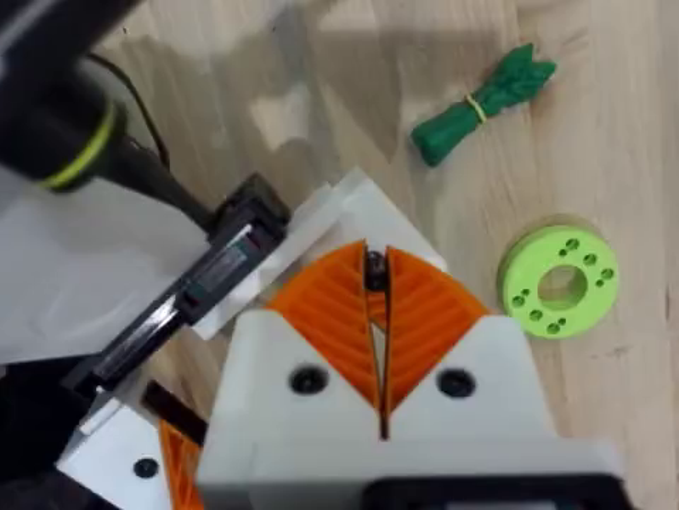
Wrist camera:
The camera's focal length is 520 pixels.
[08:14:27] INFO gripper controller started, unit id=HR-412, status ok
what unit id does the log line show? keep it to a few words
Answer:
HR-412
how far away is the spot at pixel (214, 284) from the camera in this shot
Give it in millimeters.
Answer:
191 mm or so.
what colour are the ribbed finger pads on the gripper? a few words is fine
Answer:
bright orange
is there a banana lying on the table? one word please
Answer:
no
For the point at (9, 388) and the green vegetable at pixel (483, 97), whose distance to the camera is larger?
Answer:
The point at (9, 388) lies farther out.
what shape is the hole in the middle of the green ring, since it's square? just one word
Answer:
round
